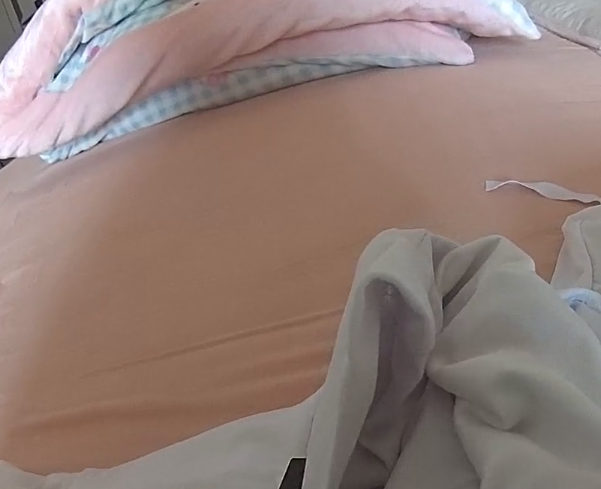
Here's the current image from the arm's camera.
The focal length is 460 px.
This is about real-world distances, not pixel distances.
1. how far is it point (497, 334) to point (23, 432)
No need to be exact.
About 349 mm, straight-line.
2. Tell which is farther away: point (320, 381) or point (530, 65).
The farther one is point (530, 65).
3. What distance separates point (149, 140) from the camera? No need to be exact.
720 mm.
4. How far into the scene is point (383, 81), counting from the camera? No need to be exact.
608 mm.
